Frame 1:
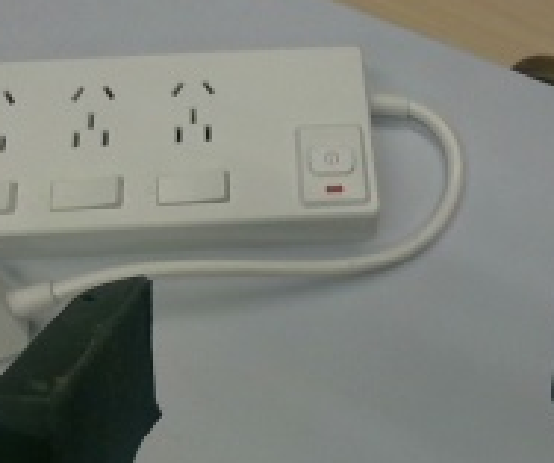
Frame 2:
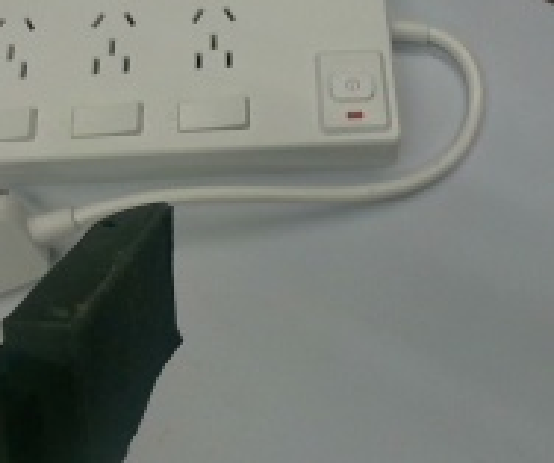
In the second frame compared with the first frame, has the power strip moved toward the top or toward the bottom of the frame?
Toward the top.
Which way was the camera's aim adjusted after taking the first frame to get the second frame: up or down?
Down.
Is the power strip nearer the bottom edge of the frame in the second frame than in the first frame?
No.
